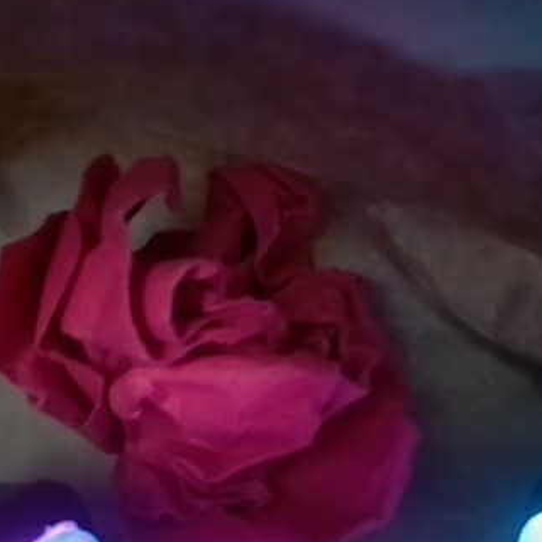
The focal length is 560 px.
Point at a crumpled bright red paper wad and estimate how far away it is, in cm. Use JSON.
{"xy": [214, 378], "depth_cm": 6.4}
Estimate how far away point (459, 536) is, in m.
0.092
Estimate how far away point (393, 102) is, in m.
0.078
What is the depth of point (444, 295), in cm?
10.2
